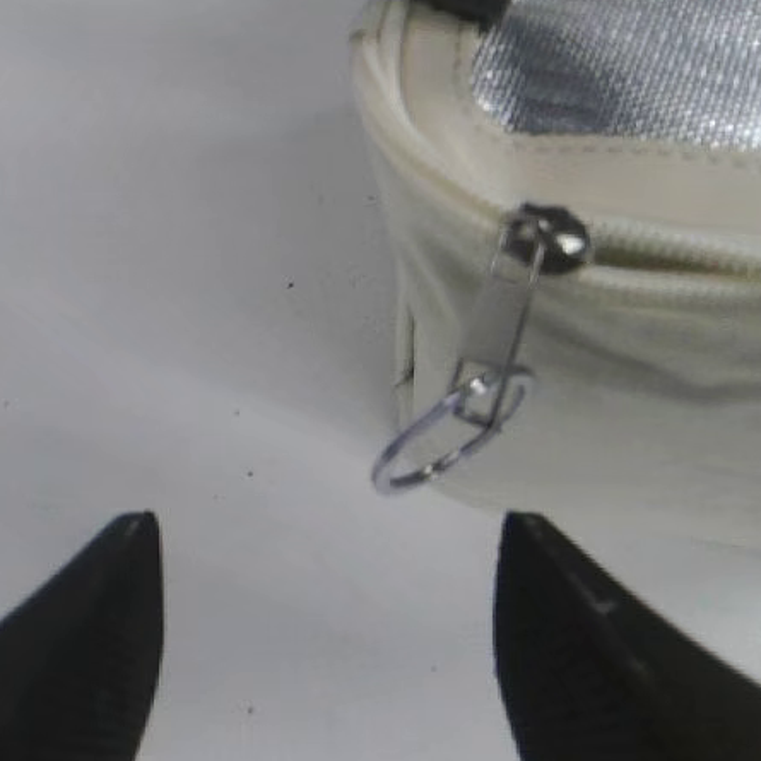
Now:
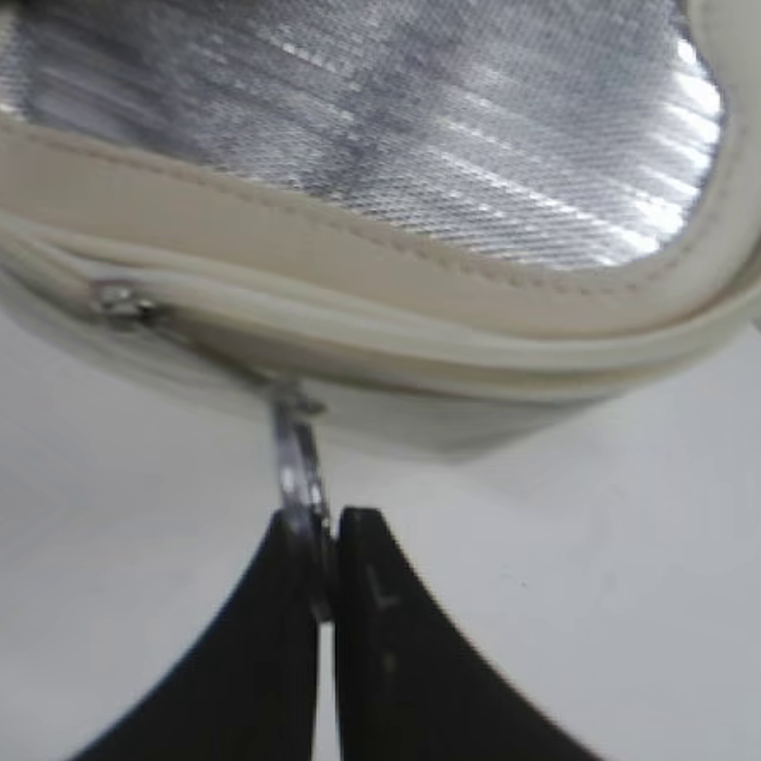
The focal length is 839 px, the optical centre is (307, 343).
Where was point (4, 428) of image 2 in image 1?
[291, 546]
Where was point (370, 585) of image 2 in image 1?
on the gripper
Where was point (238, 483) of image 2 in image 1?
hidden
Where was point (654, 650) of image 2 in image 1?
out of view
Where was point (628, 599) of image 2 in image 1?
out of view
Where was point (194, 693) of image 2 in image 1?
on the gripper
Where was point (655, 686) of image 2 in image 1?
out of view
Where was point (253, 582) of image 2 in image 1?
on the gripper
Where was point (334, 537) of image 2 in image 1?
on the gripper
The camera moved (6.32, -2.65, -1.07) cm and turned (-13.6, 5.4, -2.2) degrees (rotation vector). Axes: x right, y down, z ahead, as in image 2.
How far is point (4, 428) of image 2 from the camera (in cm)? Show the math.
Same point in image 1: (291, 546)
Lens distortion: small
Without the rotation = (291, 546) rotated by (13.6, -5.4, 2.2) degrees = (209, 341)
Disparity in x = 209 - 4 = 205 px
Pixels from centre = 209 - 307 = -98 px
Depth = (focal length * move right - pixels from centre * move ahead) / disparity = (839 * 6.32 - (-98) * (-1.07)) / 205 = (5302.48 - 104.86) / 205 = 5197.62 / 205 = 25.4 cm
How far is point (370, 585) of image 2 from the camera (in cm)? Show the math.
Same point in image 1: it moves with the camera, so can't triangulate
Estimated depth ≈ 9.4 cm
